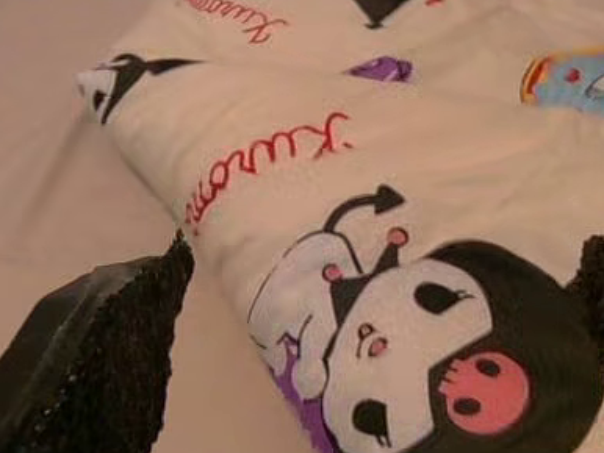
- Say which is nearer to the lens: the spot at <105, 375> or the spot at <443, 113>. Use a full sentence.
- In the depth comparison of the spot at <105, 375> and the spot at <443, 113>, the closer one is the spot at <105, 375>.
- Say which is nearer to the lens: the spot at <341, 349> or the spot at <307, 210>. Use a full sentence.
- In the depth comparison of the spot at <341, 349> and the spot at <307, 210>, the closer one is the spot at <341, 349>.
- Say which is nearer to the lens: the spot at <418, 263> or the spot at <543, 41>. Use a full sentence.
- In the depth comparison of the spot at <418, 263> and the spot at <543, 41>, the closer one is the spot at <418, 263>.
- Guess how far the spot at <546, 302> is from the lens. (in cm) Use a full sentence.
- Seen from the camera, the spot at <546, 302> lies at a depth of 30.2 cm.
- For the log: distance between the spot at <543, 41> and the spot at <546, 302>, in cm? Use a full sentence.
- Measured in 3D, the distance from the spot at <543, 41> to the spot at <546, 302> is 36.5 cm.
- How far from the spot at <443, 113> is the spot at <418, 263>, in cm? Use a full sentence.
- The distance of the spot at <418, 263> from the spot at <443, 113> is about 13.7 cm.
